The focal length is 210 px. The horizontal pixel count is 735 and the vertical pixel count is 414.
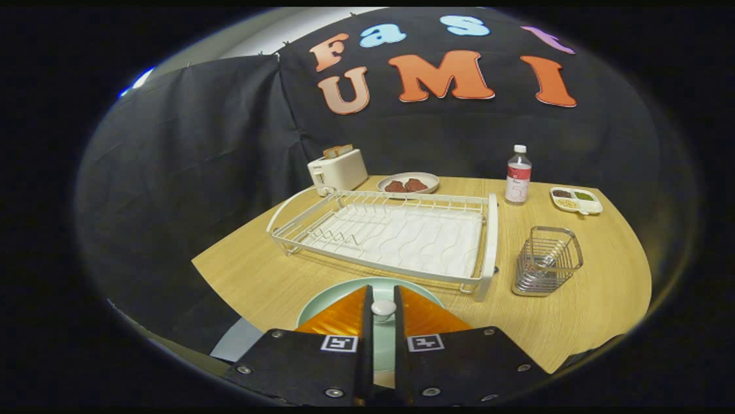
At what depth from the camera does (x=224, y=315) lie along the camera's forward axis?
0.905 metres

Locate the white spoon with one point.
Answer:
[383, 307]

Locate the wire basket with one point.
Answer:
(546, 261)

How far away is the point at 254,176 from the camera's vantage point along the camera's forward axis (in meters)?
1.118

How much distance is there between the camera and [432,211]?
1.653 ft

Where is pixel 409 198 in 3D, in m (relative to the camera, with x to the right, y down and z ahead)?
(0.100, -0.024, 0.499)

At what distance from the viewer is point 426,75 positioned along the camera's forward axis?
0.646m

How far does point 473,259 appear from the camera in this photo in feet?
1.050

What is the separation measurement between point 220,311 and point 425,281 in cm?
126.6

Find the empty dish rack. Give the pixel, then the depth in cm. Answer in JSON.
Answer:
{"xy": [390, 236], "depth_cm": 44.6}

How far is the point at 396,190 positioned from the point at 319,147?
0.742m

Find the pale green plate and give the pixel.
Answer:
(325, 302)

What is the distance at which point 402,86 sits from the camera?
72.9 cm

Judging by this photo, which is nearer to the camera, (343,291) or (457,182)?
(343,291)

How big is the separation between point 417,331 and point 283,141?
1.361 meters

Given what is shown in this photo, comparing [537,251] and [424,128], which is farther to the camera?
[424,128]

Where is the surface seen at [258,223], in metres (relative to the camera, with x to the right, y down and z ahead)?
(-0.371, 0.061, 0.659)

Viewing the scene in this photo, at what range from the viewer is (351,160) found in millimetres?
740

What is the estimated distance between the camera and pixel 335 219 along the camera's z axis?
574 mm

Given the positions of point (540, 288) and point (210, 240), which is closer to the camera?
point (540, 288)

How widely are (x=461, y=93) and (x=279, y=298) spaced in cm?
87.9
